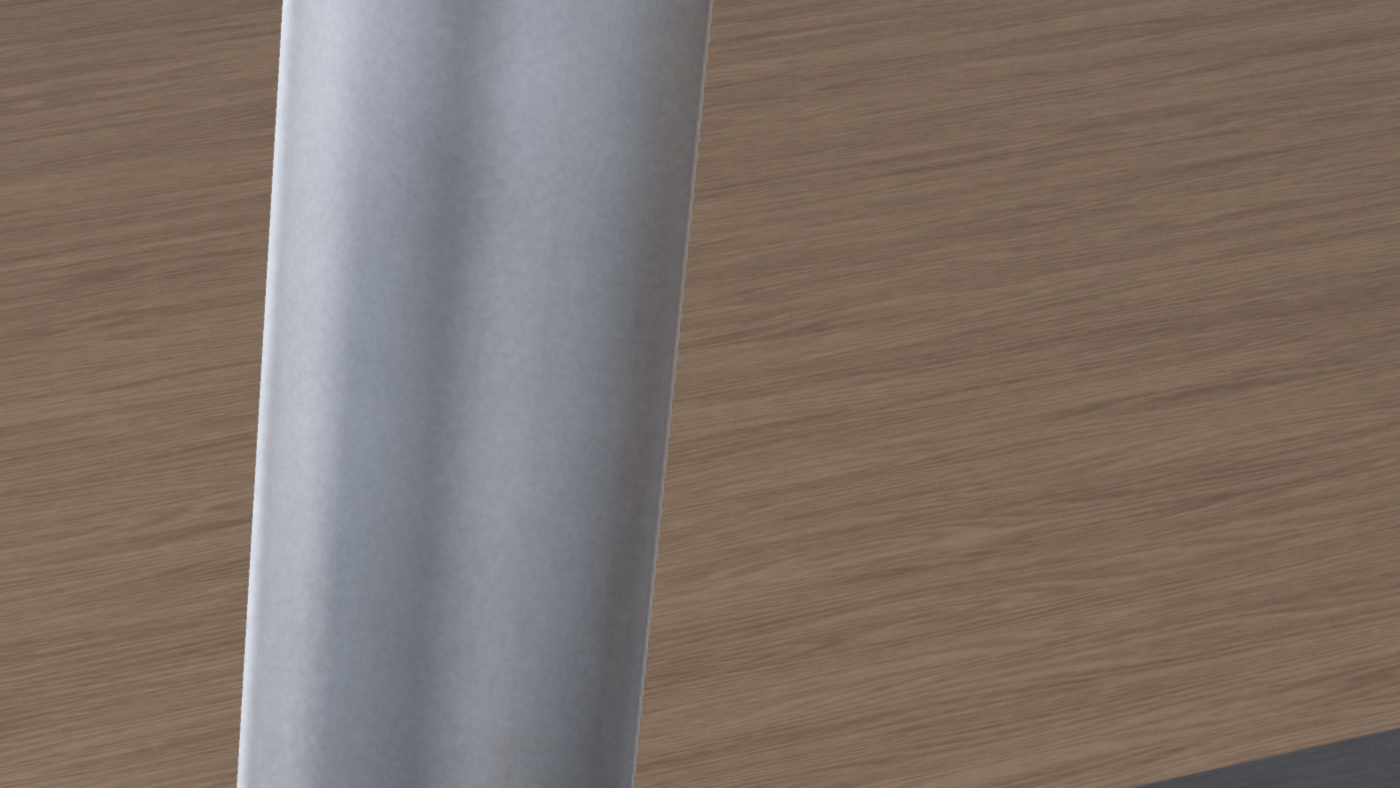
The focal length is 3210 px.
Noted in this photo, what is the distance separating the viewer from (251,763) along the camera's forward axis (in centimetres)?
38.8

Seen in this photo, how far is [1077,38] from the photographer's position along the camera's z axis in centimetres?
329.6

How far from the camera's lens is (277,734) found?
1.246 feet

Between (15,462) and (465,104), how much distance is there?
7.423ft

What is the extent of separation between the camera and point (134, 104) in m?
3.212

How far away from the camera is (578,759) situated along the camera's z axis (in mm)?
379

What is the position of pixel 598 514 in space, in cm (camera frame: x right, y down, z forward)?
(-1.2, 1.4, 36.9)

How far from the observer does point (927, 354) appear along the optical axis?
2668 mm

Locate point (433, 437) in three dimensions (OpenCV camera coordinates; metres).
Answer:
(-0.030, 0.005, 0.359)

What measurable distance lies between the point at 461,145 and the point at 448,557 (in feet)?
0.157

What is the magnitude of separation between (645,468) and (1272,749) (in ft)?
5.966

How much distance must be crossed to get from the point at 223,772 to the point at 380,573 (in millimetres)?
1821

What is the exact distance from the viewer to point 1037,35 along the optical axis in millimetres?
3307

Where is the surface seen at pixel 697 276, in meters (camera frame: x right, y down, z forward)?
(-0.002, -0.103, 2.816)

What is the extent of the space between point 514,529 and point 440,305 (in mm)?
28

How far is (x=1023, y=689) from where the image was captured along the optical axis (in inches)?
87.03

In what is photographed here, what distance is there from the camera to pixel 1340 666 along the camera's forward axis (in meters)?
2.225
